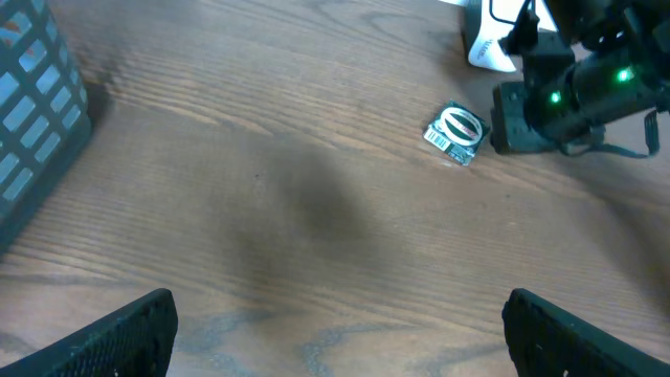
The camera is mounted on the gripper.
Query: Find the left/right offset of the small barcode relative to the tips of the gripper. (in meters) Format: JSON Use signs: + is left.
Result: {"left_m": -0.124}
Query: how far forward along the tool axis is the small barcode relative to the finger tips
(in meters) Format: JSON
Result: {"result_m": 0.335}
